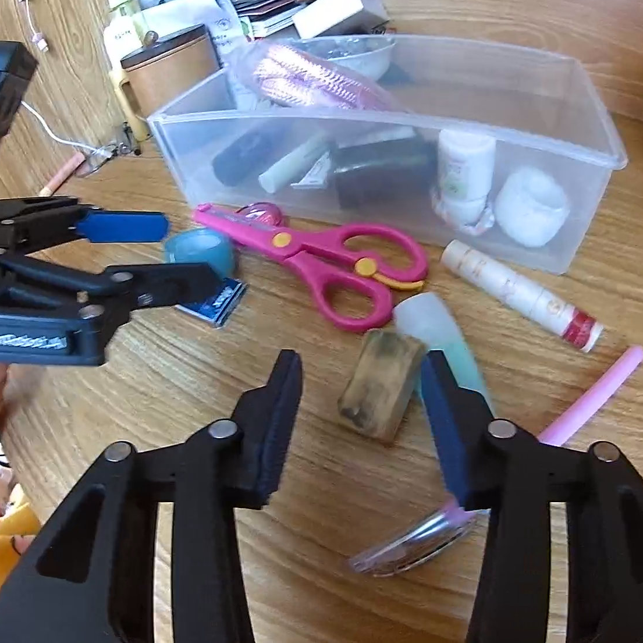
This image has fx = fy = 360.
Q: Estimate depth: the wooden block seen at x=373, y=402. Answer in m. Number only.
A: 0.121
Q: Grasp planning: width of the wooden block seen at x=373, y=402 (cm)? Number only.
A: 2.2
